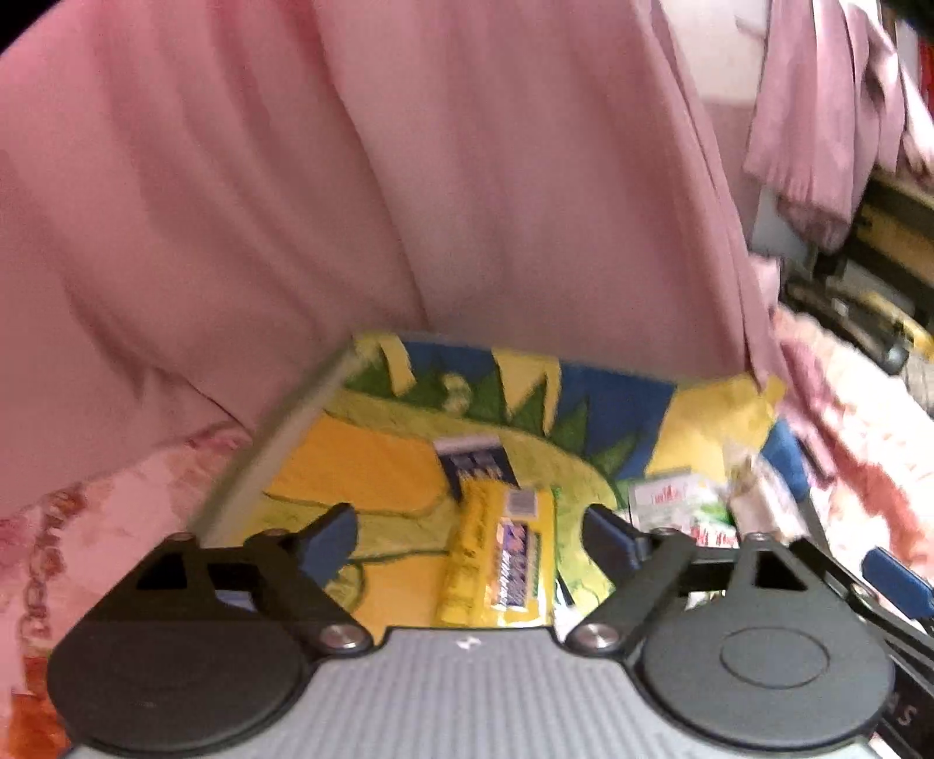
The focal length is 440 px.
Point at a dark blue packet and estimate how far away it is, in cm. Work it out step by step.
Position in the image: (476, 462)
Edge pixels: (444, 471), (507, 455)
Apparent size = sqrt((507 - 444)**2 + (471 - 455)**2) = 65 px
Actual size ~ 4.3 cm
Distance from the camera = focal length * actual size / apparent size = 440 * 4.3 / 65 = 29.1 cm
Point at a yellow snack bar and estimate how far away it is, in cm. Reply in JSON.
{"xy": [497, 561], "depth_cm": 19.4}
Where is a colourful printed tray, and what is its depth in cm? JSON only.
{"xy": [374, 462], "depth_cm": 28.0}
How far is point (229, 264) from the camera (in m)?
0.282
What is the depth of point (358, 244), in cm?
31.5
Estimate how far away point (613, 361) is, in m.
0.373
